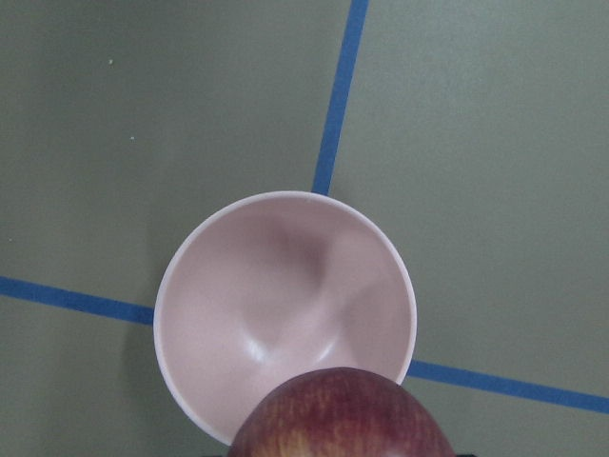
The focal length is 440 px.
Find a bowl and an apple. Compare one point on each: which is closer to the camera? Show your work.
Bowl: at (286, 286), depth ≈ 24.2 cm
Apple: at (341, 411), depth ≈ 13.2 cm
Compare the depths: 13.2 < 24.2
Answer: apple
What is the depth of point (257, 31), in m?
0.253
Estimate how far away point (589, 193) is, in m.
0.274
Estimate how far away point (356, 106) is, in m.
0.260
